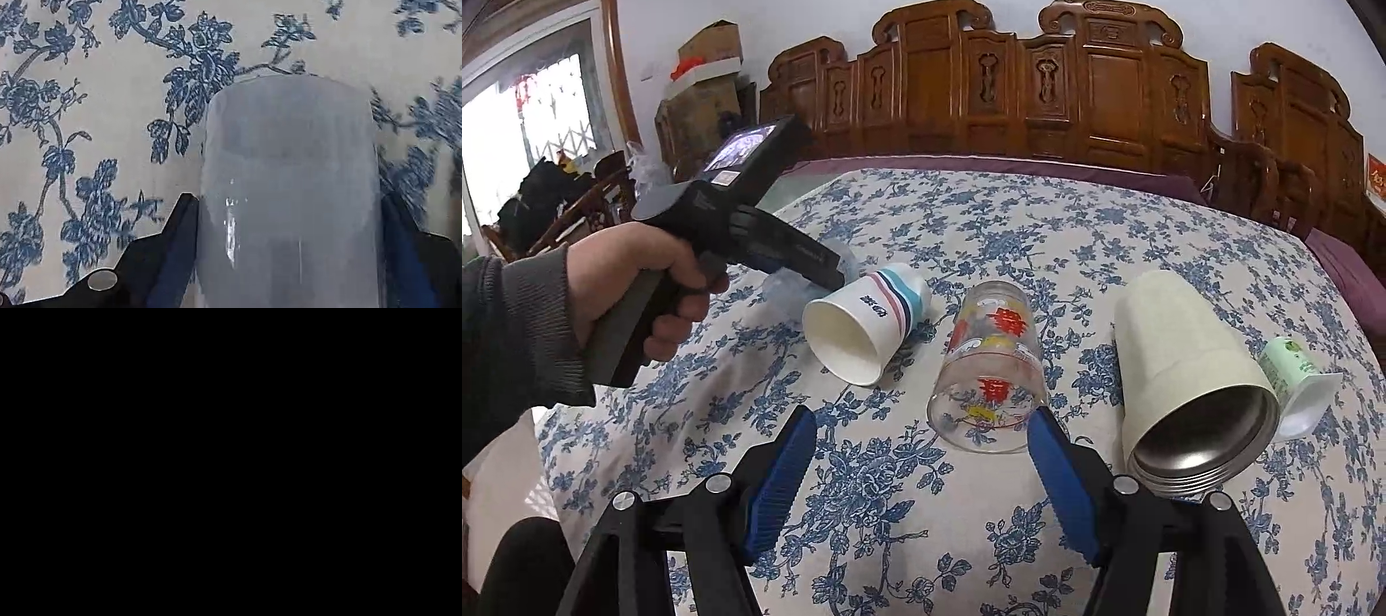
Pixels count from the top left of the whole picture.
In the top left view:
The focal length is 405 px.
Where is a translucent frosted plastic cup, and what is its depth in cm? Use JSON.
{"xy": [288, 231], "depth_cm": 9.8}
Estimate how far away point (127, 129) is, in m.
0.164
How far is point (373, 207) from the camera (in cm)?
10.8
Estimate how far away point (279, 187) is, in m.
0.104
